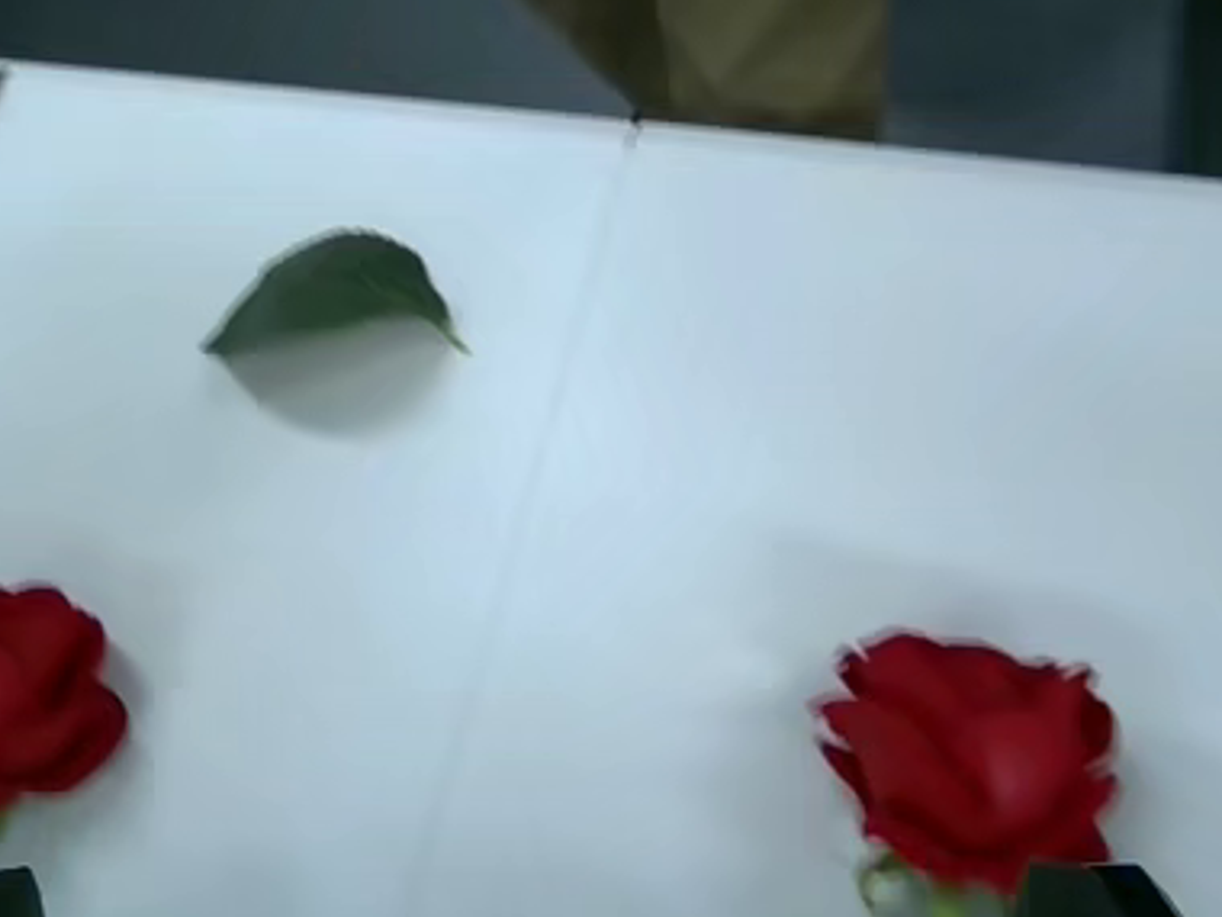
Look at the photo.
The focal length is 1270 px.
1. Is the width of the red rose at pixel x=947, y=760 over 4 cm? Write 1 for yes and 0 for no.
1
2. Which direction must the red rose at pixel x=947, y=760 be moved, horizontally, to be centred in the photograph?
Left
